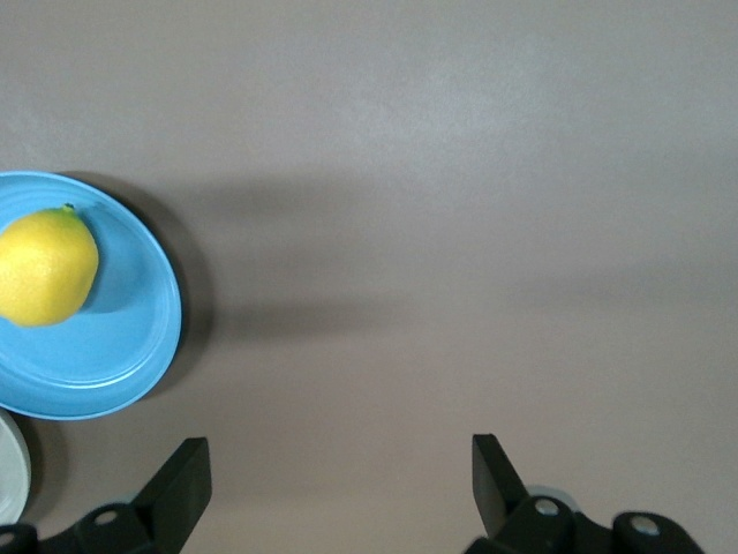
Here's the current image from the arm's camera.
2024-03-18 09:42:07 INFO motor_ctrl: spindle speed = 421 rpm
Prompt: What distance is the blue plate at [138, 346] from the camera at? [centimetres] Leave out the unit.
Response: 36.7

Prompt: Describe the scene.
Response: A yellow lemon sits on a blue plate at the left edge of a plain greyish surface. Part of a white round object shows below the plate, and two black gripper fingers reach in from the bottom. The rest of the surface is empty.

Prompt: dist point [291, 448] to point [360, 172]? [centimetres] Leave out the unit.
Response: 25.2

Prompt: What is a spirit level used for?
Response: It is used to check whether a surface is level or upright.

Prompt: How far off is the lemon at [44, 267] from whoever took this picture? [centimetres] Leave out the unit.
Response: 29.4

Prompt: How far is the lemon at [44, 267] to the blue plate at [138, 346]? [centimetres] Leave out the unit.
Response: 10.0

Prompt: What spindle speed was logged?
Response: The logged spindle speed was 421 rpm.

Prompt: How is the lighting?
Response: Soft and rather dim, with blurry shadows.

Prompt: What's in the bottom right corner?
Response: It's a black gripper finger with round metal screws.

